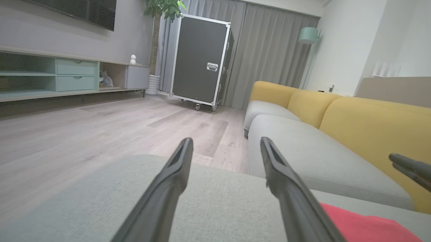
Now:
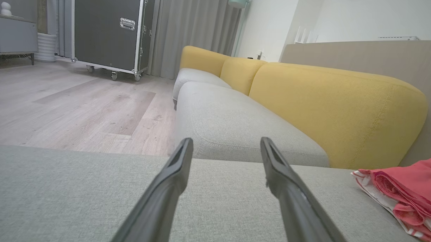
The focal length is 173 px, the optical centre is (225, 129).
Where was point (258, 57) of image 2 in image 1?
[330, 89]
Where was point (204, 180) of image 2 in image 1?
hidden
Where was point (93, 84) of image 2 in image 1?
[183, 113]
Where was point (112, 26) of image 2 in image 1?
[201, 69]
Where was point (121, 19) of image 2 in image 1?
[208, 64]
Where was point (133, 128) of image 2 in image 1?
[213, 151]
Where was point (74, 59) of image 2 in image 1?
[172, 94]
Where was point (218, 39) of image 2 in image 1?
[286, 73]
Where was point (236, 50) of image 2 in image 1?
[305, 83]
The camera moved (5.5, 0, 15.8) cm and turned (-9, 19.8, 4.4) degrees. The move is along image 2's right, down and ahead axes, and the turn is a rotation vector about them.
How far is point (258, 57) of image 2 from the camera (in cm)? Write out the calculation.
In image 1: (330, 89)
Lens distortion: small
With the camera's turn undone = (330, 89) rotated by (9, -19.8, -4.4) degrees = (259, 61)
Parallax in y = 61 − 57 = 4 px, too small to triangulate
Depth ≈ 223.9 cm
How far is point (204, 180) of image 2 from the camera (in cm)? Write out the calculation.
In image 1: hidden, so can't triangulate
Depth ≈ 27.2 cm
